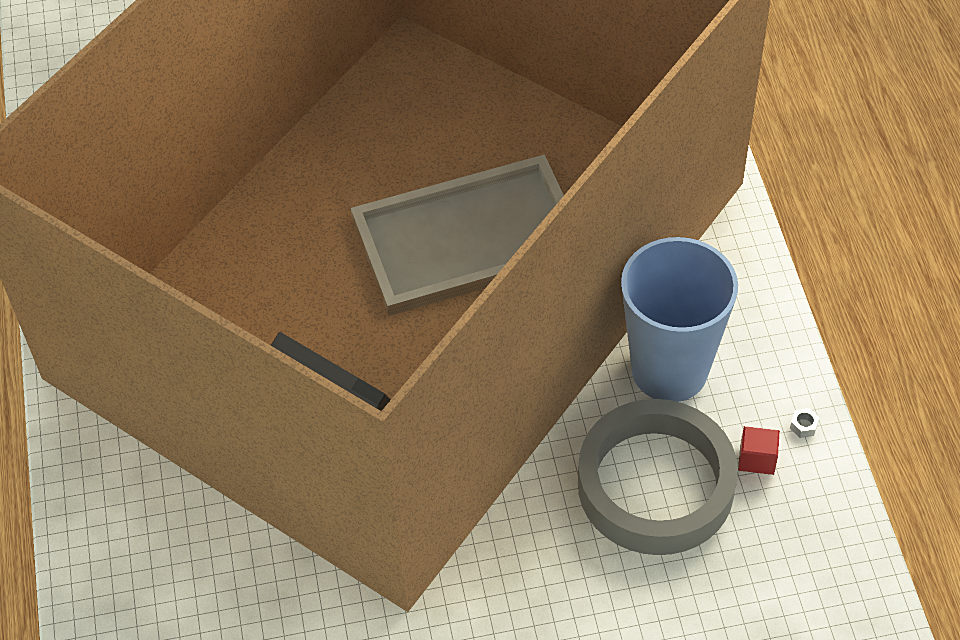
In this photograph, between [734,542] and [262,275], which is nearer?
[734,542]

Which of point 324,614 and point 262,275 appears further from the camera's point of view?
point 262,275

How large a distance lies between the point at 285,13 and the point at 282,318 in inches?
8.17

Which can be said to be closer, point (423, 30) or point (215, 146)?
point (215, 146)

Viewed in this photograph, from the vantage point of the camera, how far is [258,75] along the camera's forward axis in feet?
4.040

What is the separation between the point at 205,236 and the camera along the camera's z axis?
1.251 metres

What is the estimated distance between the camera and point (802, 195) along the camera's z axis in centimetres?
211.7

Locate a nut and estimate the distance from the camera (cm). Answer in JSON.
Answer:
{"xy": [806, 416], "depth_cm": 115.5}

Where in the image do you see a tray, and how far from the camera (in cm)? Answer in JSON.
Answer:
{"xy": [453, 232], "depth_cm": 124.4}

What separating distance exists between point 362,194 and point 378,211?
0.087 feet

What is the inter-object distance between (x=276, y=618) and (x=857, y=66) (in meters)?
1.379

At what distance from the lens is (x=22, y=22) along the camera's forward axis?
1.377 m

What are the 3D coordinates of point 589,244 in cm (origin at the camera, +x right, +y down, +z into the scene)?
(6.4, -4.4, 104.9)

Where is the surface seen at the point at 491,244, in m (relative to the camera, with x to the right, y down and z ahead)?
(0.008, -0.052, 1.237)

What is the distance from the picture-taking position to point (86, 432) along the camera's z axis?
3.824ft

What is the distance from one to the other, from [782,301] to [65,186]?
47.5 centimetres

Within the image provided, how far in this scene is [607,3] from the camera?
121.1 centimetres

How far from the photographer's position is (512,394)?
1059 millimetres

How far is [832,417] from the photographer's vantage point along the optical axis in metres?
1.158
